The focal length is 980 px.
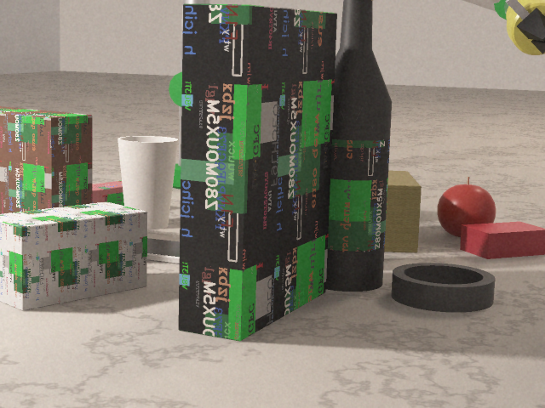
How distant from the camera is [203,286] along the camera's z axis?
0.806 metres

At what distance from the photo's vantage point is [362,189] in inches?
37.46

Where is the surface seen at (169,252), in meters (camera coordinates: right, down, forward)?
(-0.113, 0.053, 1.082)

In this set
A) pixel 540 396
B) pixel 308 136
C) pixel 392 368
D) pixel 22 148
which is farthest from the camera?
pixel 22 148

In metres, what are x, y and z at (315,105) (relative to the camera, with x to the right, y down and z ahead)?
(0.039, -0.089, 0.890)

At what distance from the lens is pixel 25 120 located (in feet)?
3.372

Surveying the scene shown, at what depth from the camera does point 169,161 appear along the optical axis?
4.048 ft

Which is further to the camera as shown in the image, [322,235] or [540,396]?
[322,235]

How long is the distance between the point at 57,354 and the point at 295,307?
0.772 ft

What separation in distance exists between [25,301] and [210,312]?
6.99 inches

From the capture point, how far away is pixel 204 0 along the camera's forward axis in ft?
5.041

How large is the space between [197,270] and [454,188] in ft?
1.734

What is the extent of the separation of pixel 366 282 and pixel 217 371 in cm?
28.3

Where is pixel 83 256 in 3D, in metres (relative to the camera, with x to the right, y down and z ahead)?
(-0.175, 0.048, 0.903)

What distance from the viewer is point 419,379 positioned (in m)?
0.722

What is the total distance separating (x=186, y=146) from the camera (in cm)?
79.5

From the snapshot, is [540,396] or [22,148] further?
[22,148]

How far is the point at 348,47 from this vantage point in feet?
3.121

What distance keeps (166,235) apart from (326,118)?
367 mm

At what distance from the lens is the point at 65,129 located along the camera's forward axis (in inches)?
40.41

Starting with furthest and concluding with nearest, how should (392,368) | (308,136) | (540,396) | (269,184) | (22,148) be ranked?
1. (22,148)
2. (308,136)
3. (269,184)
4. (392,368)
5. (540,396)

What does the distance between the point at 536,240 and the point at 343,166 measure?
33.2cm
